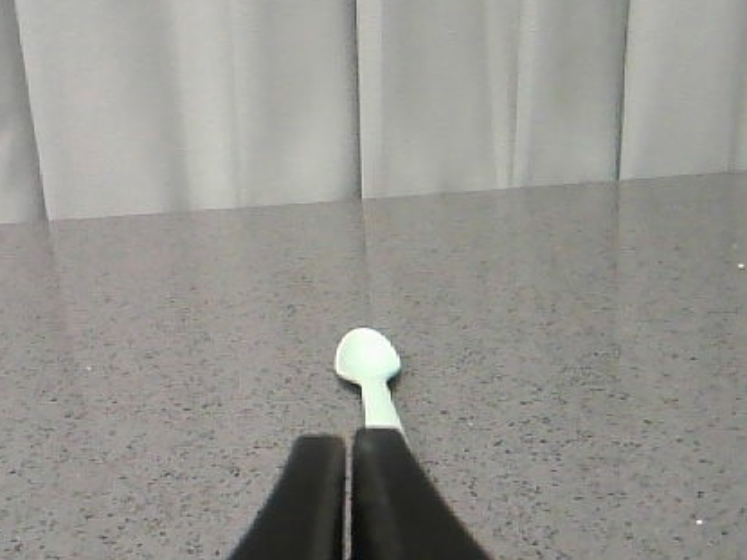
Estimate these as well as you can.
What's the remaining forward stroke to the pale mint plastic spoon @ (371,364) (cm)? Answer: 28.9 cm
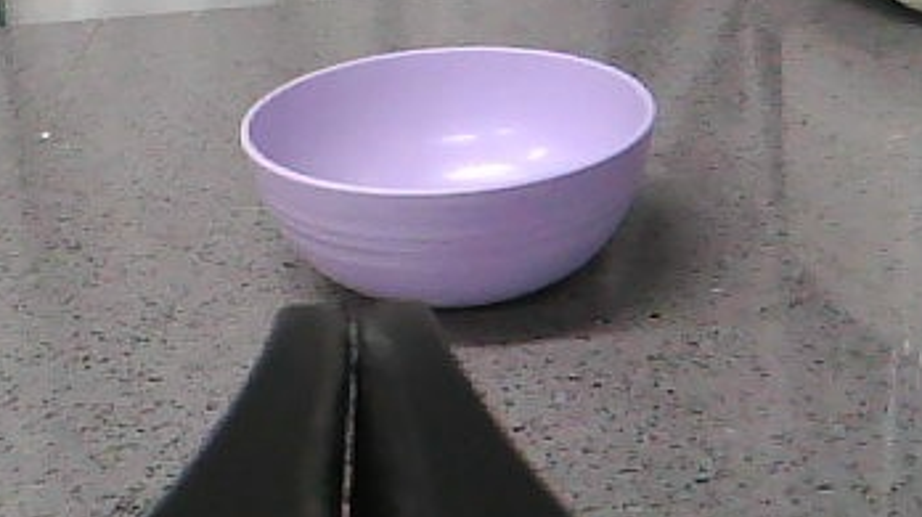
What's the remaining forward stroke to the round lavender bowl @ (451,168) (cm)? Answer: 33.6 cm
